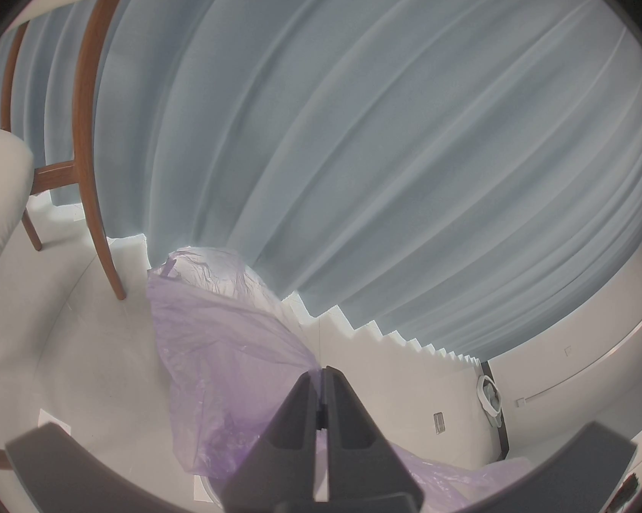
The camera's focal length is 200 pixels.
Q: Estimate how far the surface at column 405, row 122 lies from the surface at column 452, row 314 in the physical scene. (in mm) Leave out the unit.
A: 837
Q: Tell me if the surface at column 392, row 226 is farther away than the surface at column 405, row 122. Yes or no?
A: Yes.
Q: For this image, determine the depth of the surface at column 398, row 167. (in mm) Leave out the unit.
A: 323
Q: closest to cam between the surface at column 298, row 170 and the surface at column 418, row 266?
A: surface at column 298, row 170
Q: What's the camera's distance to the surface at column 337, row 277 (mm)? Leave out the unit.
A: 580
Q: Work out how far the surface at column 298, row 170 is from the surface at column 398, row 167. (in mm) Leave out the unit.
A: 188
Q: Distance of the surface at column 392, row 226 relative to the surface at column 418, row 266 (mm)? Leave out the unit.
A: 207
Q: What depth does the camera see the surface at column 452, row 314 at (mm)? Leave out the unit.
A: 786
